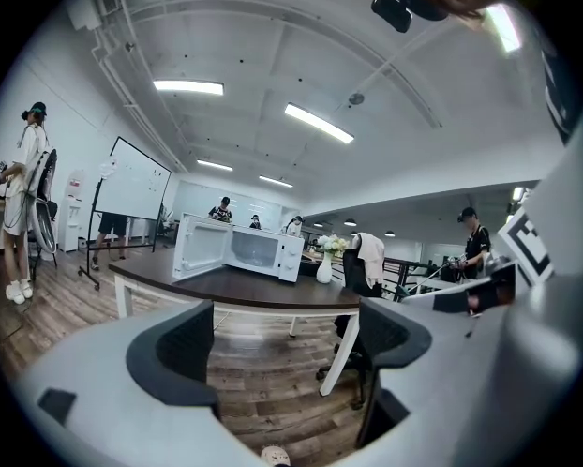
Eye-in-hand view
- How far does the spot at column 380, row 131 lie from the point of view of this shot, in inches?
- It's about 96.4in away.
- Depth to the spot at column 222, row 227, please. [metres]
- Around 0.698m.
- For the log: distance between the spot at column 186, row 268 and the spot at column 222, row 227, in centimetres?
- Estimated: 28.8cm.
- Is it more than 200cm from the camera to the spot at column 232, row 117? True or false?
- true
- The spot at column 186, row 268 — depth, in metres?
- Somewhere near 0.468m.
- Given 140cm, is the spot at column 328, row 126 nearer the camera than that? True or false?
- false
